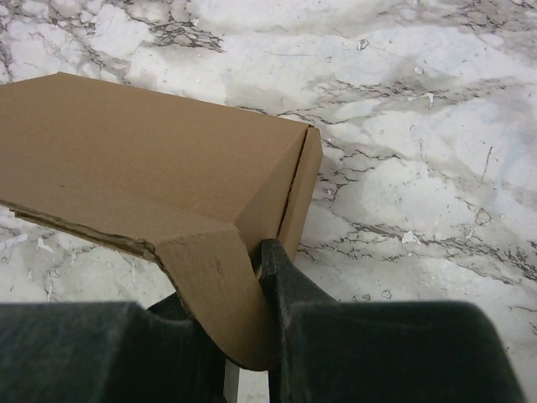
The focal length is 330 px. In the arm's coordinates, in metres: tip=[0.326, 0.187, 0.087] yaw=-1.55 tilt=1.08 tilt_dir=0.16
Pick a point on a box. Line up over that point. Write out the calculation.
Box: at (178, 182)
Spot straight below the gripper: (255, 243)
Offset right in the image ≈ -0.018 m
Offset up in the image ≈ 0.019 m
Image right, in the arm's axes = (cos(yaw), sin(yaw)) = (cos(-1.55), sin(-1.55)) = (0.021, -1.000)
Image up, in the arm's axes = (-sin(yaw), cos(yaw)) = (1.000, 0.021)
Move = offset right × image right + offset up × image up = -0.018 × (0.021, -1.000) + 0.019 × (1.000, 0.021) = (0.019, 0.018) m
Goal = tip + move = (0.326, 0.187) + (0.019, 0.018) = (0.345, 0.205) m
Distance to move = √(0.019² + 0.018²) = 0.026 m
Lined up already (within 0.02 m)? 0.026 ≥ 0.02, so no
